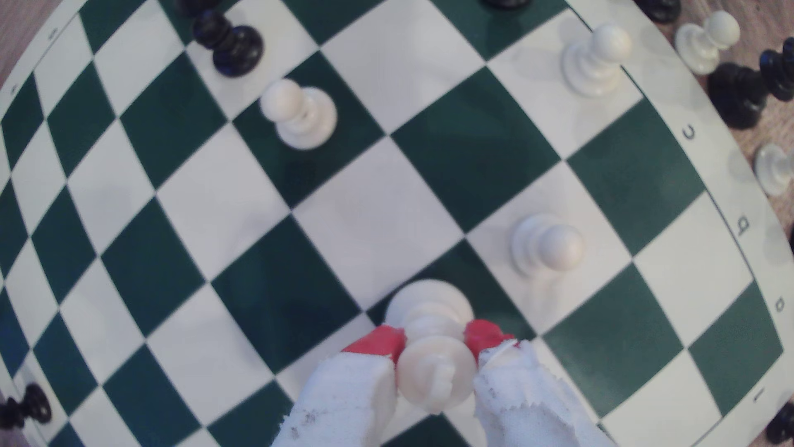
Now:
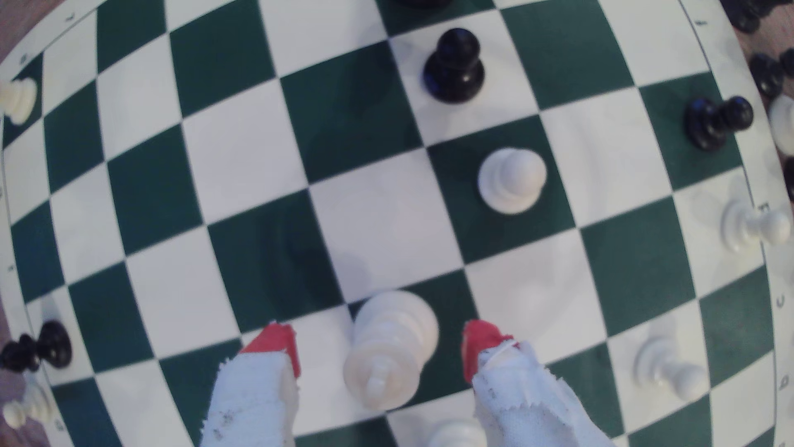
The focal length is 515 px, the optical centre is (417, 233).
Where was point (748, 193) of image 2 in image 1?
[587, 31]
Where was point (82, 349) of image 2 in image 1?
[54, 399]
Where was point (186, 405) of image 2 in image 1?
[130, 419]
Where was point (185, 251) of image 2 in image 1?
[91, 283]
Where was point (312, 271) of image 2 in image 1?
[175, 262]
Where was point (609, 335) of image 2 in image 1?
[465, 231]
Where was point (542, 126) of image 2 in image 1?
[324, 58]
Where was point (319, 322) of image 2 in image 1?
[193, 306]
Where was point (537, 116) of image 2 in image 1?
[317, 51]
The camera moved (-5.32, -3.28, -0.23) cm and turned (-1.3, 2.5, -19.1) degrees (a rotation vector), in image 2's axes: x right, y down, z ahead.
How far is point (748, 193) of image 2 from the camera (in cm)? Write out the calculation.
Same point in image 1: (587, 31)
Lens distortion: too large to triangulate
Depth by eye ≈ 14.7 cm
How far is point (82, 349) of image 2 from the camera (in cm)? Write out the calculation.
Same point in image 1: (54, 399)
Lens distortion: too large to triangulate
Depth by eye ≈ 15.2 cm
